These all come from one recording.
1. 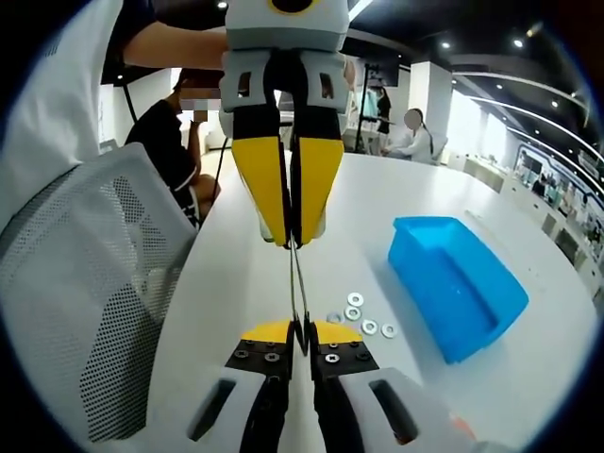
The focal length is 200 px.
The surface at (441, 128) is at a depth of 302.8 cm.
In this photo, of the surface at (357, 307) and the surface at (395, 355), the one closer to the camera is the surface at (395, 355).
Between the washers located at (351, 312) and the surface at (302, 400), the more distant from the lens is the washers located at (351, 312).
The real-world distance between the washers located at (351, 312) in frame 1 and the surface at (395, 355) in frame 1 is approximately 5.8 cm.
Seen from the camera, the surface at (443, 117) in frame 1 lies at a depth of 290.0 cm.
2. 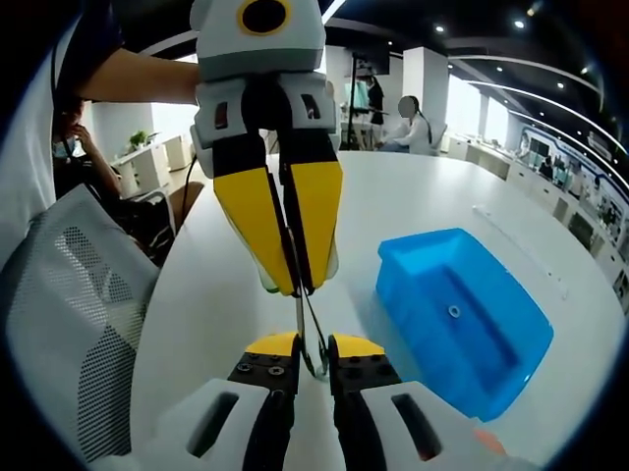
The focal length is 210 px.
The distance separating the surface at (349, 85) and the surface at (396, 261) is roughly 201.0 cm.
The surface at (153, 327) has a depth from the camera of 14.5 cm.
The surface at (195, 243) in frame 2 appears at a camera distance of 25.4 cm.
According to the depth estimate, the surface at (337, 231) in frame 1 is 27.4 cm from the camera.
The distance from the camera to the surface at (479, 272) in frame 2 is 17.1 cm.
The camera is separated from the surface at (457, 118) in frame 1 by 291.6 cm.
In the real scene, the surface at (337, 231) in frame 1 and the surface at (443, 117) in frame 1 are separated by 453.5 cm, point to point.
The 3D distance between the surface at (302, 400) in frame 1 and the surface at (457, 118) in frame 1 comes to 513.5 cm.
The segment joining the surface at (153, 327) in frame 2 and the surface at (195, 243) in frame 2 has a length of 13.7 cm.
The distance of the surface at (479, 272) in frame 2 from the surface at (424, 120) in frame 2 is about 222.3 cm.
